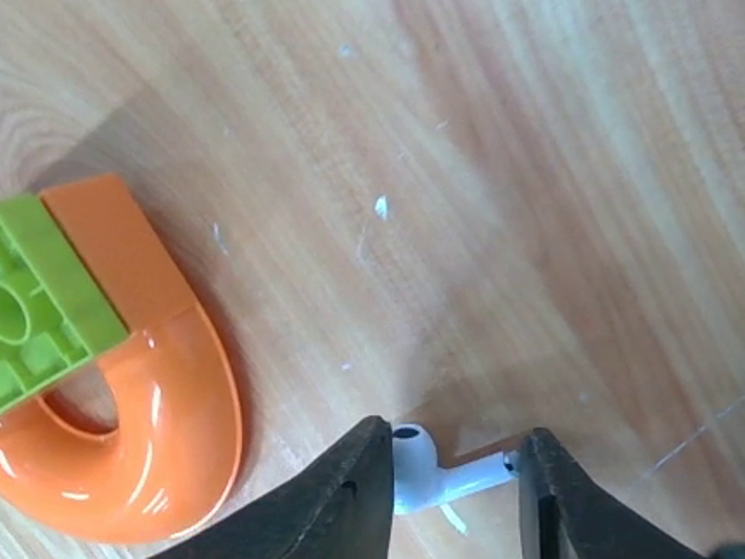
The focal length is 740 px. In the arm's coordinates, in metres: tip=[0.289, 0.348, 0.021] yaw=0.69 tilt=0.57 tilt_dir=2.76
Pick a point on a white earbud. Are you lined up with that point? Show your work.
White earbud: at (431, 487)
Going straight down, the gripper lands at: (463, 423)
Error right in the image ≈ -0.008 m
Error up in the image ≈ -0.016 m
Image right, in the arm's axes = (cos(yaw), sin(yaw)) = (cos(0.69), sin(0.69)) = (0.771, 0.637)
Image up, in the arm's axes = (-sin(yaw), cos(yaw)) = (-0.637, 0.771)
Move = error right · image right + error up · image up = -0.008 · (0.771, 0.637) + (-0.016) · (-0.637, 0.771) = (0.004, -0.017) m
New position = tip + move = (0.289, 0.348) + (0.004, -0.017) = (0.293, 0.331) m
Length of the move = √(0.004² + (-0.017)²) = 0.017 m
Lined up (within 0.02 m)? 0.017 < 0.02, so yes
